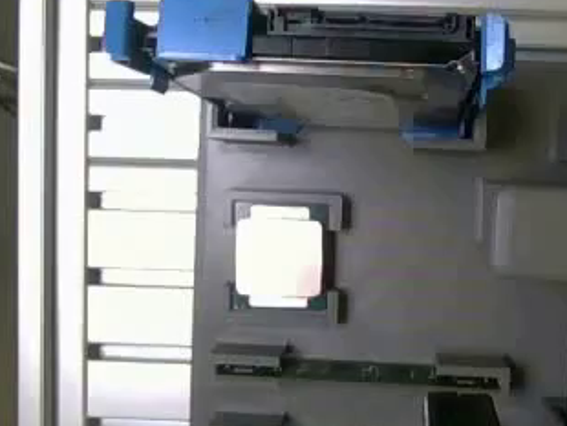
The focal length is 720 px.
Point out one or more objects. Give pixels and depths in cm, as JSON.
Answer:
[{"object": "cpu", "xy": [278, 256], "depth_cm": 35.3}, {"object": "hard drive", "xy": [308, 52], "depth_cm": 21.3}]

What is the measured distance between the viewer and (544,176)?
0.340 m

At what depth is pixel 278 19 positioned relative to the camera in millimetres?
215

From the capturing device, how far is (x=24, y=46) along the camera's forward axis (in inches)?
15.48

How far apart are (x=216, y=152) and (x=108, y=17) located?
6.39 inches

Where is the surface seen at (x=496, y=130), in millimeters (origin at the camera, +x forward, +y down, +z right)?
(345, -41, 105)

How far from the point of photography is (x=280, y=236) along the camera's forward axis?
35.3 cm

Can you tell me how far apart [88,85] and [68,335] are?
0.430 ft

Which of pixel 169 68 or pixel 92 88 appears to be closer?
pixel 169 68

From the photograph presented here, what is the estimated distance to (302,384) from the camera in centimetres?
35.1

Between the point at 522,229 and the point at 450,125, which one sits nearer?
the point at 522,229

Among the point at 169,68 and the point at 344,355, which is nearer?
the point at 169,68

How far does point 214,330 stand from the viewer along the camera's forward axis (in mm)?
374

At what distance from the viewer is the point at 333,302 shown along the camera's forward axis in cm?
35.4

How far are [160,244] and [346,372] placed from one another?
0.386 ft

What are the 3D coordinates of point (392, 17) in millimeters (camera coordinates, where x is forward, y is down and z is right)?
(209, -57, 32)

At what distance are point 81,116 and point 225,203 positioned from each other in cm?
9.3

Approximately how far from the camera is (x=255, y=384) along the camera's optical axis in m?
0.367
